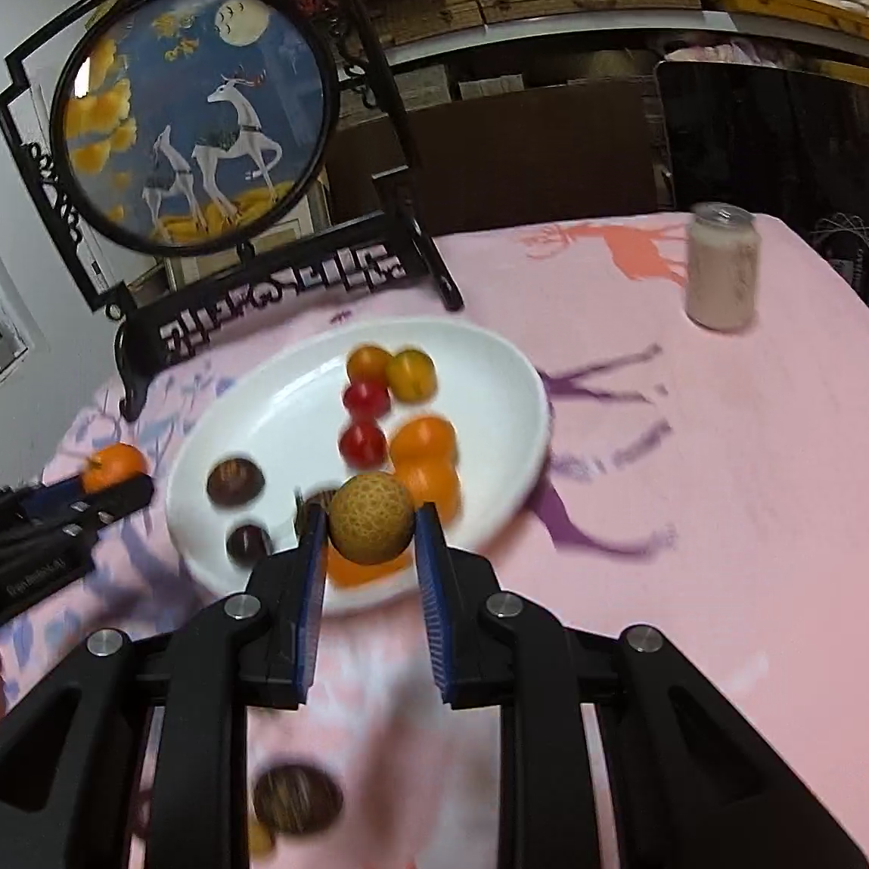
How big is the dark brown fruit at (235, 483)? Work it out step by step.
Physical span ≈ 3.4 cm
Edges: (235, 457), (235, 507)
Span in the image = 507 - 457 = 50 px
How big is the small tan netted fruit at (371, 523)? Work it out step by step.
Physical span ≈ 2.5 cm
Edges: (370, 472), (373, 563)
Span in the image = sqrt((373 - 370)^2 + (563 - 472)^2) = 91 px
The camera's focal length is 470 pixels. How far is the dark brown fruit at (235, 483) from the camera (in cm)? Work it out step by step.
Distance from the camera = focal length * physical span / span in the image = 470 * 3.4 / 50 = 32.0 cm
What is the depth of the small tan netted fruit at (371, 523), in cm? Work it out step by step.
Distance from the camera = focal length * physical span / span in the image = 470 * 2.5 / 91 = 12.9 cm
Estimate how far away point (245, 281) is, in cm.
48.1
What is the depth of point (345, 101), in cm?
103.7
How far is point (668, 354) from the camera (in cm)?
29.3
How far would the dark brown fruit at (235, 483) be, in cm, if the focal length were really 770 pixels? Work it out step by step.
Distance from the camera = focal length * physical span / span in the image = 770 * 3.4 / 50 = 52.4 cm
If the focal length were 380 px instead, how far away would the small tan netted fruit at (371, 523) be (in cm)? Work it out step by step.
Distance from the camera = focal length * physical span / span in the image = 380 * 2.5 / 91 = 10.4 cm
